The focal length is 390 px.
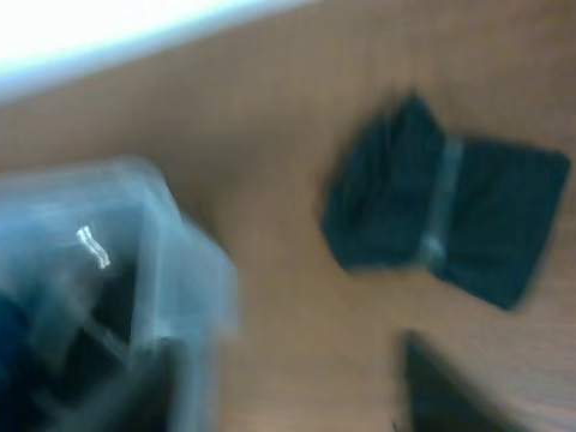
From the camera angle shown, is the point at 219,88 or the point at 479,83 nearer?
the point at 479,83

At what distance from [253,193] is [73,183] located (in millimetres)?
226

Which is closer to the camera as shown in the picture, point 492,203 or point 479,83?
point 492,203

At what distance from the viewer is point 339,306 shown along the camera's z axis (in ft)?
1.042

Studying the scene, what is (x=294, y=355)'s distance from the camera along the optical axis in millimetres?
316

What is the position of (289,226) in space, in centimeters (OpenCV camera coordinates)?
(0.1, 0.9, 34.9)

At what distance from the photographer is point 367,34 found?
38.6 centimetres

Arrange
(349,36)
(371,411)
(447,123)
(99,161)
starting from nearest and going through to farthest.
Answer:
1. (371,411)
2. (447,123)
3. (349,36)
4. (99,161)

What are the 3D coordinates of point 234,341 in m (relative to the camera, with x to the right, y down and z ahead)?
(-0.046, 0.107, 0.332)

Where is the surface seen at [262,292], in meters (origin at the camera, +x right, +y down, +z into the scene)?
(-0.023, 0.066, 0.339)

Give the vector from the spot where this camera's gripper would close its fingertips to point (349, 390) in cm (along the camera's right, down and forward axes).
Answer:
(5.1, 9.8, 20.3)

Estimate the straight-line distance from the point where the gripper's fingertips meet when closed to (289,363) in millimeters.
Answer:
236

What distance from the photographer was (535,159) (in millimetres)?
308

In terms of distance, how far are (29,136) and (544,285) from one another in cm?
57.1

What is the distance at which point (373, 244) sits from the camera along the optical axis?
323 mm

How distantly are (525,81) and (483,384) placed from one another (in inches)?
9.65

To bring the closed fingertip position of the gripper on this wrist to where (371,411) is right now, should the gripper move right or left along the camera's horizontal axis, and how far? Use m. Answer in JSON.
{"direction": "right", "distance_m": 0.066}

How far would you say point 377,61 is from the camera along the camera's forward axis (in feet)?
1.228

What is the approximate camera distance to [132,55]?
1.542 ft

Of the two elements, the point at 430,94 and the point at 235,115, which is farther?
the point at 235,115

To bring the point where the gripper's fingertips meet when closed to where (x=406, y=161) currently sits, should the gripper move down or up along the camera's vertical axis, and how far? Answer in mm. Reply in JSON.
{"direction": "up", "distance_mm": 81}

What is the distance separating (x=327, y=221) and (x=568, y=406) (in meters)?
0.208

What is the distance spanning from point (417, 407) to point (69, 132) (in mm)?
502

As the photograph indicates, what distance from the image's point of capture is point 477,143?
12.80 inches

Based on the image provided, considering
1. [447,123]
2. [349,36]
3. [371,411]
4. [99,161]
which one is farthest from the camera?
[99,161]

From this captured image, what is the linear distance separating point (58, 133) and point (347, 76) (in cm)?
35.5

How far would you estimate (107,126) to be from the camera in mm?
447
